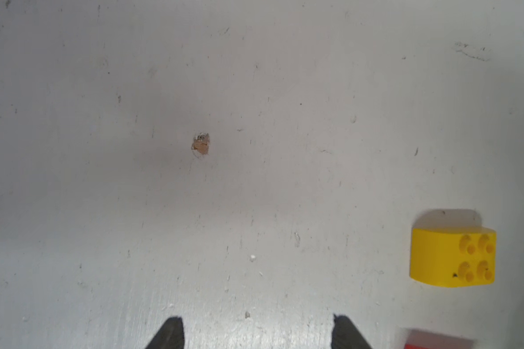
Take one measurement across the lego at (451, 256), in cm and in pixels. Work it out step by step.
Physical size ≈ 5.3 cm
Edges: (411, 256), (494, 256)
Size in pixels = 494 − 411 = 83 px
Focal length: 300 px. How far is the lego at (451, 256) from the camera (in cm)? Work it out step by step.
Depth = focal length × physical size ÷ size in pixels = 300 × 5.3 ÷ 83 = 19.2 cm
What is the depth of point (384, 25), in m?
0.20
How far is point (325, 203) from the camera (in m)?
0.18
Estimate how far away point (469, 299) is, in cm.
21.7
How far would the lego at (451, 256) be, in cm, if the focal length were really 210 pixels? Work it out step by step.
Depth = focal length × physical size ÷ size in pixels = 210 × 5.3 ÷ 83 = 13.4 cm
